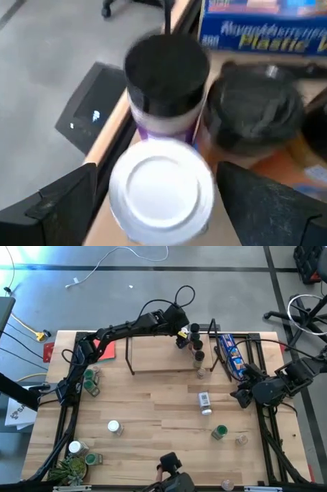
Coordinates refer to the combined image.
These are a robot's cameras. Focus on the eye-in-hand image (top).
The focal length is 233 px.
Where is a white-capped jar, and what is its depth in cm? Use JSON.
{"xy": [162, 188], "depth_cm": 8.5}
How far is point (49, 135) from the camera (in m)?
1.186
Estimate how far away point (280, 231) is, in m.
0.065
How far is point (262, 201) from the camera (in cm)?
7.2
